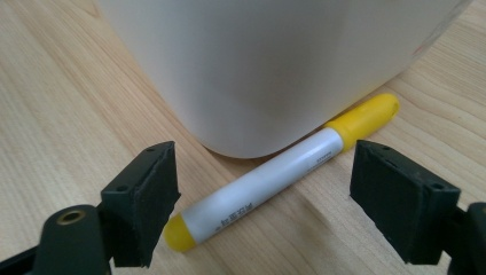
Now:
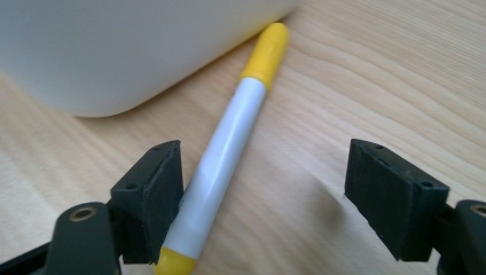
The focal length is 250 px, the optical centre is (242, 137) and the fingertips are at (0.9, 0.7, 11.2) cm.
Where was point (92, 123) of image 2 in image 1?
[226, 160]
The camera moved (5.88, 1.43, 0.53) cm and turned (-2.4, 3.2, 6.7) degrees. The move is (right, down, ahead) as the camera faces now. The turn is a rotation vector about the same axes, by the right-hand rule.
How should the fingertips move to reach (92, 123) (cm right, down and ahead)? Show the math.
Same point in image 1: (226, 160)
Lens distortion: small
With the camera's turn undone = (226, 160) rotated by (2.4, -3.2, -6.7) degrees = (214, 152)
Shift in x = 214 - 92 = 122 px
Pixels from centre = 214 - 242 = -28 px
Depth = (focal length * move right - pixels from centre * move ahead) / shift = (250 * 5.88 - (-28) * 0.53) / 122 = (1470 - (-14.84)) / 122 = 1484.84 / 122 = 12.2 cm
Right of the camera = (x - centre x) * depth / focal length = (92 - 242) * 12.2 / 250 = -7.3 cm
Down from the camera = (y - centre y) * depth / focal length = (123 - 137) * 12.2 / 250 = -0.7 cm
From the fingertips = (right, down, depth) - fingertips = (-7.3, -0.7, 12.2) - (0.9, 0.7, 11.2) = (-8.2, -1.4, 1.0) cm
Would the fingertips close on that exact spot? no
